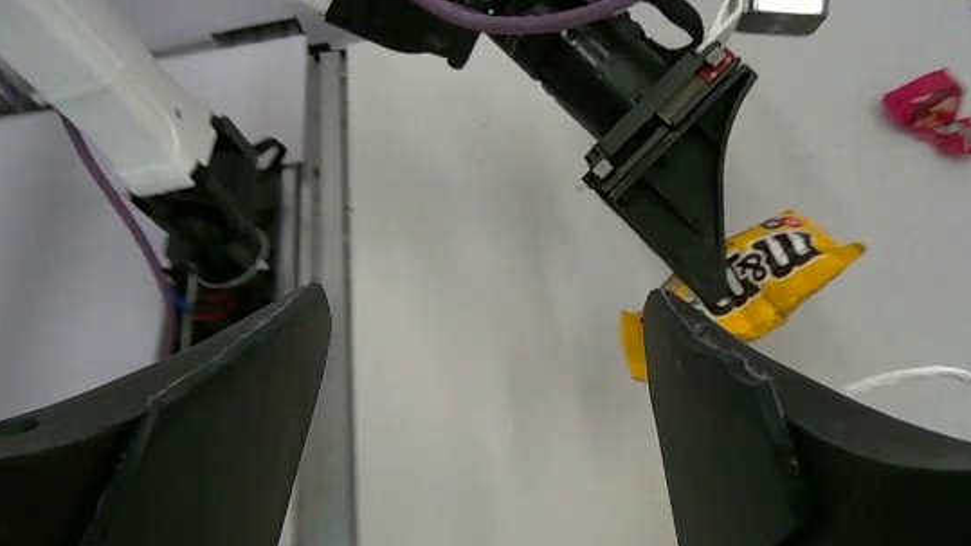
Please say whether the yellow packet lies to the right of the robot's hand. (Y/N)
Answer: Y
What forward advance puts the fingertips level with the yellow packet (centimeters)?
Answer: 13.8
